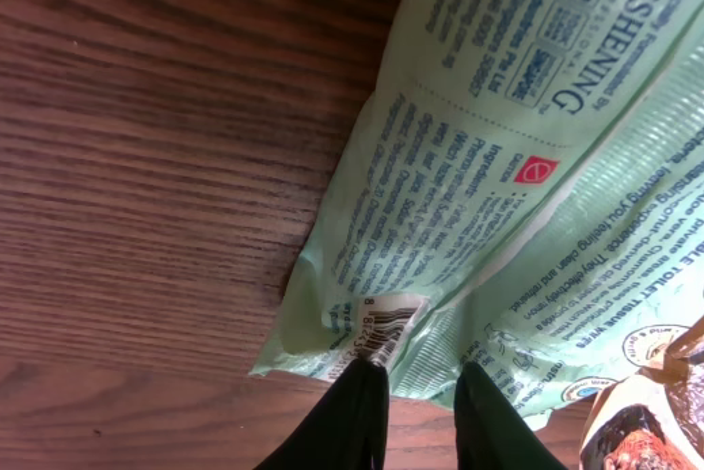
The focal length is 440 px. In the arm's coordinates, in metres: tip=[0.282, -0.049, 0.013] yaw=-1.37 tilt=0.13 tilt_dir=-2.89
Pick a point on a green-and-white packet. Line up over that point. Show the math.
Green-and-white packet: pixel (596, 151)
Spot straight below the gripper: (411, 365)
Gap right in the image ≈ 0.027 m
Gap up in the image ≈ 0.055 m
Image right, in the arm's axes = (cos(yaw), sin(yaw)) = (cos(-1.37), sin(-1.37)) = (0.199, -0.980)
Image up, in the arm's axes = (-sin(yaw), cos(yaw)) = (0.980, 0.199)
Move = gap right × image right + gap up × image up = 0.027 × (0.199, -0.980) + 0.055 × (0.980, 0.199) = (0.059, -0.016) m
Goal = tip + move = (0.282, -0.049) + (0.059, -0.016) = (0.341, -0.065) m
Length of the move = √(0.059² + (-0.016)²) = 0.061 m
Lined up to begin with (within 0.02 m)? 0.061 ≥ 0.02, so no
